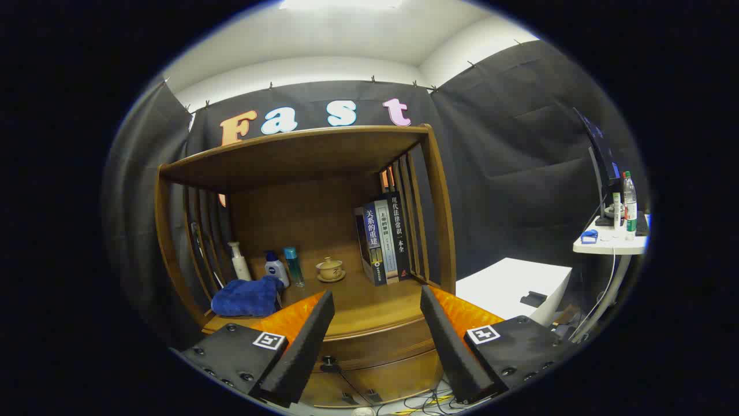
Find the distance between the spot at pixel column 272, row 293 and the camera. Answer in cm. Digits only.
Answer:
35.5
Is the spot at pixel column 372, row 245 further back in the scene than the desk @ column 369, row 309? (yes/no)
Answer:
Yes
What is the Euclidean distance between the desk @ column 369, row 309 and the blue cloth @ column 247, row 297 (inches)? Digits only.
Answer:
11.7
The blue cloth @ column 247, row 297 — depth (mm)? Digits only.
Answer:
311
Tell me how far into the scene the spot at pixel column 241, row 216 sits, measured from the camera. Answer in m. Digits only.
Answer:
0.538
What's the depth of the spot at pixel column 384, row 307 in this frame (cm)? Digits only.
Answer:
37.4
